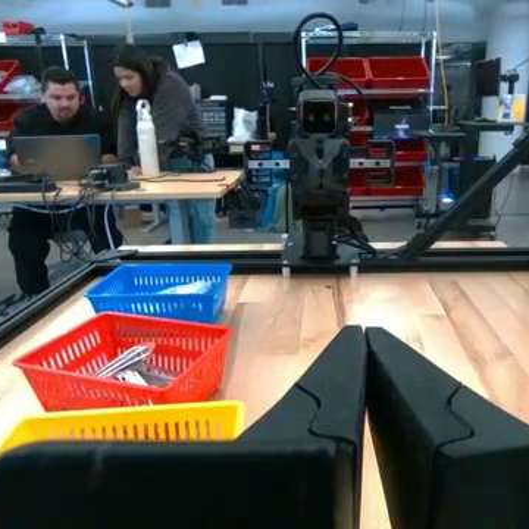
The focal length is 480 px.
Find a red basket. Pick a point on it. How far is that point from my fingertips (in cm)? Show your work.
Where the fingertips would meet: pixel (366, 352), depth ≈ 11.0 cm
Red basket: pixel (62, 394), depth ≈ 38.6 cm
Ahead = object depth - fingertip depth = 38.6 - 11.0 = 27.6 cm
Right of the fingertips ≈ -22.3 cm
Down from the fingertips ≈ 8.3 cm
Distance = √(ahead² + right² + down²) = √(27.6² + (-22.3)² + 8.3²) = 36.4 cm
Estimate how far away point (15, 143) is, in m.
2.339
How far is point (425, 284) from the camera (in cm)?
72.1
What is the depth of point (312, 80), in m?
0.622
